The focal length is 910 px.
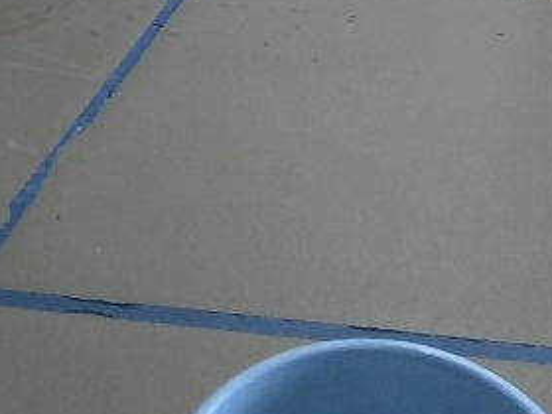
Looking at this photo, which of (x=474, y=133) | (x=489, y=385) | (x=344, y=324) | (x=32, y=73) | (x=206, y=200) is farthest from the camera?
(x=32, y=73)

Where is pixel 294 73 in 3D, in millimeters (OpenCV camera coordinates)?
(11, -80, 547)

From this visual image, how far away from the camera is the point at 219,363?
0.339 meters

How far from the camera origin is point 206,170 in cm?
45.4

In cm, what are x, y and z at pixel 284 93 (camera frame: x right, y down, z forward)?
(0.5, -6.5, 52.5)

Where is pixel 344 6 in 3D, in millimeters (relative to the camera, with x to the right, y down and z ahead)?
(48, -140, 636)

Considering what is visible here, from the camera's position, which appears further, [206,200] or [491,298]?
[206,200]

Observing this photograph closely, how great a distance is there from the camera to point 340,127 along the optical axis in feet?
1.613

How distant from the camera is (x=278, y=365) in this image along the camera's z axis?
0.620ft

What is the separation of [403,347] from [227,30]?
43.7 centimetres

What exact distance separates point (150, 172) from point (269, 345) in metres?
0.139

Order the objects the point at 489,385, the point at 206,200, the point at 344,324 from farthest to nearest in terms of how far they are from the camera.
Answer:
the point at 206,200 → the point at 344,324 → the point at 489,385

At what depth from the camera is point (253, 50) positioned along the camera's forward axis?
57.4 cm

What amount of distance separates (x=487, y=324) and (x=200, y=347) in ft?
0.371

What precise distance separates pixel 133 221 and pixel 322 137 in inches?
4.68

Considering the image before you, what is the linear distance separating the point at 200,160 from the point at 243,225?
0.062m

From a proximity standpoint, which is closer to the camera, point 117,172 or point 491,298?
point 491,298

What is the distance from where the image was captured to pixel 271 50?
0.574m

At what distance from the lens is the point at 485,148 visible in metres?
0.474

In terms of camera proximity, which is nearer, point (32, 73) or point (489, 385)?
point (489, 385)

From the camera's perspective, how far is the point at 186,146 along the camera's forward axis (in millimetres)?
474

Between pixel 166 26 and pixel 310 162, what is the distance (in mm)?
194

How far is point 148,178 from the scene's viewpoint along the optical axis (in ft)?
1.471
